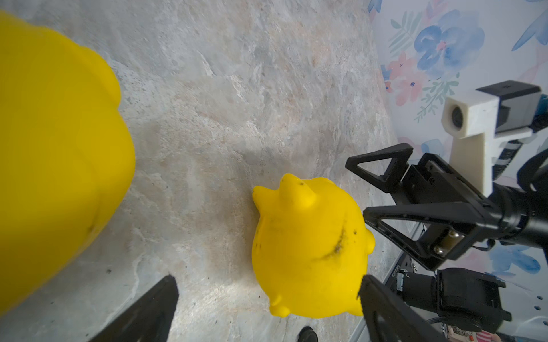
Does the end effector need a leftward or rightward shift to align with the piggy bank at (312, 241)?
Right
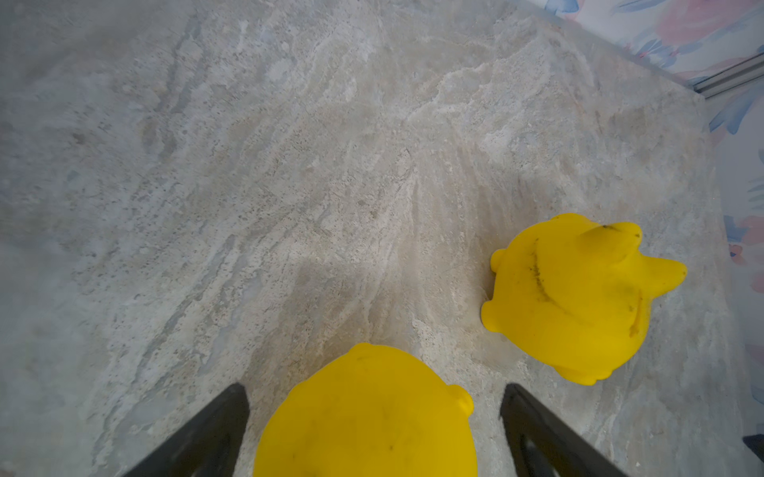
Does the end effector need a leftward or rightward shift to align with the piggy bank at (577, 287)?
Right
